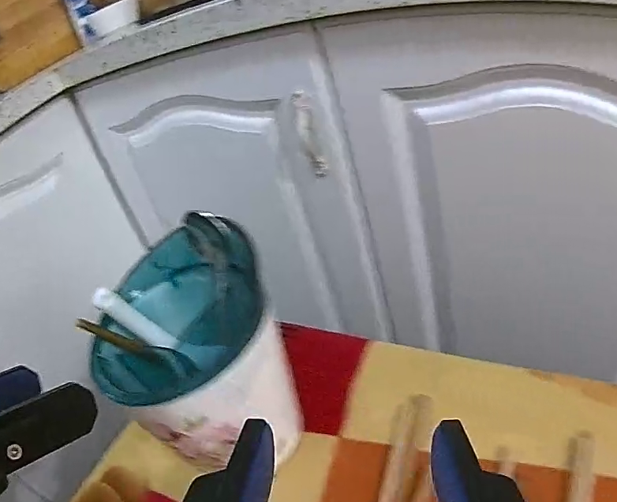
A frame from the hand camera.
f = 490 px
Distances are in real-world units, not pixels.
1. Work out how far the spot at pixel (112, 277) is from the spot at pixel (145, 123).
About 0.292 metres.
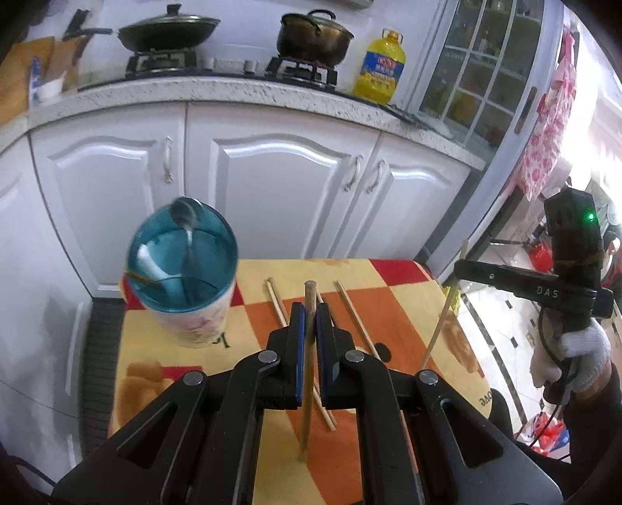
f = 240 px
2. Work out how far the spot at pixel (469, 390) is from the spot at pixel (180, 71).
About 0.892 metres.
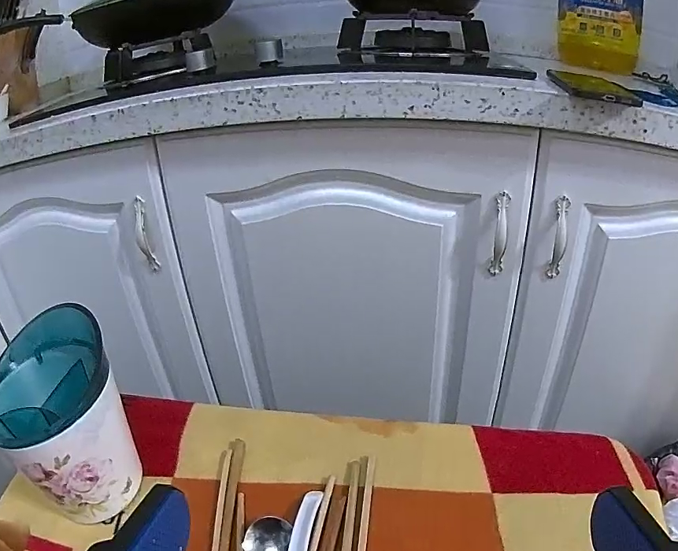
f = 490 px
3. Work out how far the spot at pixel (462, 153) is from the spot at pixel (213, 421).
About 0.375 metres.
